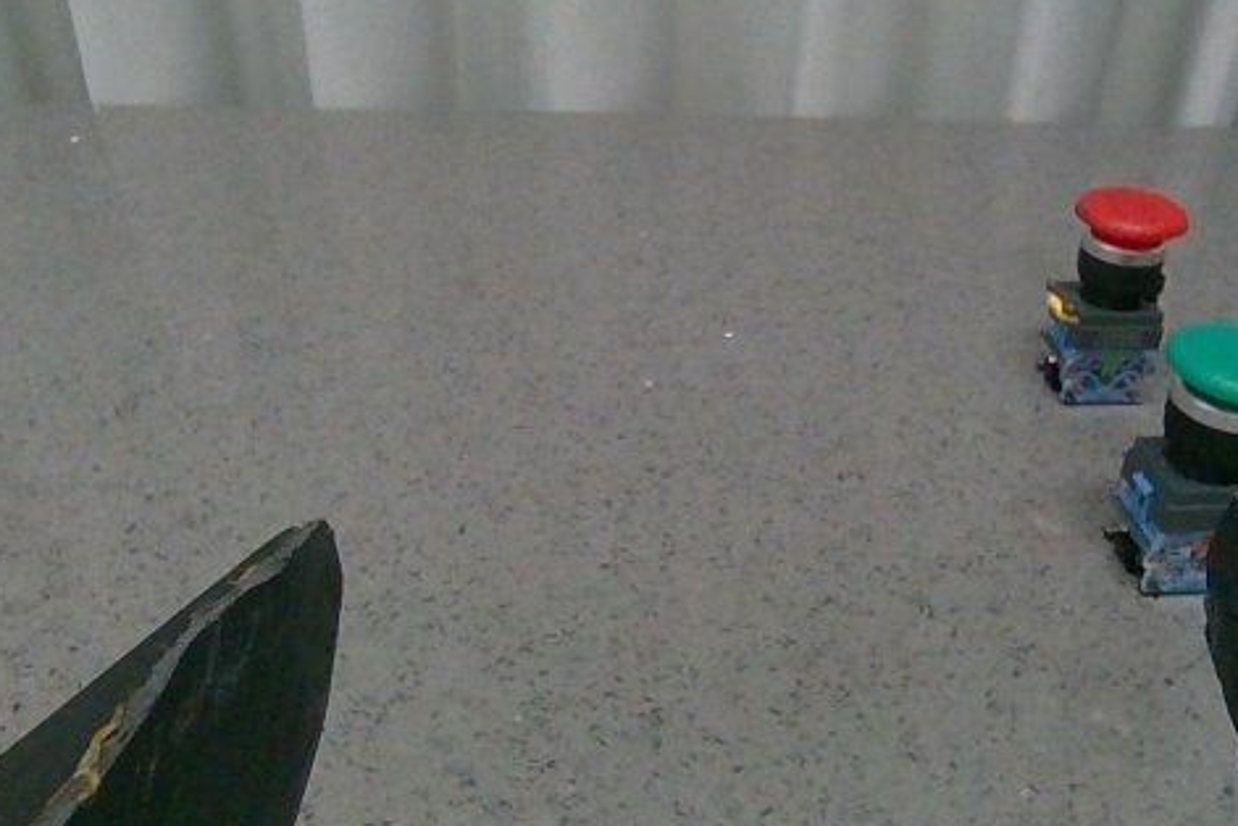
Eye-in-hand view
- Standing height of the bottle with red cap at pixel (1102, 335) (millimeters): 77
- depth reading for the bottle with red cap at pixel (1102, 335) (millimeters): 385
